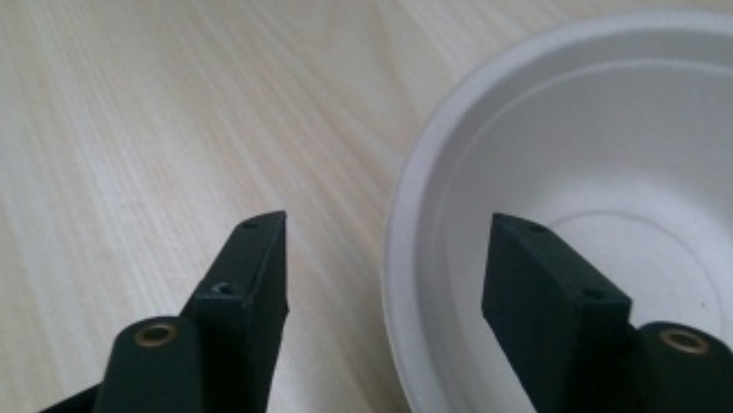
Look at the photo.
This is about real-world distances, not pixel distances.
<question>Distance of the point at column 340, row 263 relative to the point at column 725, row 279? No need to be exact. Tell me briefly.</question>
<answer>Estimated: 11 cm.</answer>
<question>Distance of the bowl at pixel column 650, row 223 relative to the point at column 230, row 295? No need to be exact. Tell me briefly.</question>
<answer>Estimated: 14 cm.</answer>
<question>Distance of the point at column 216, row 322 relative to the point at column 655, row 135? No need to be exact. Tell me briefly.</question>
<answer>Estimated: 13 cm.</answer>
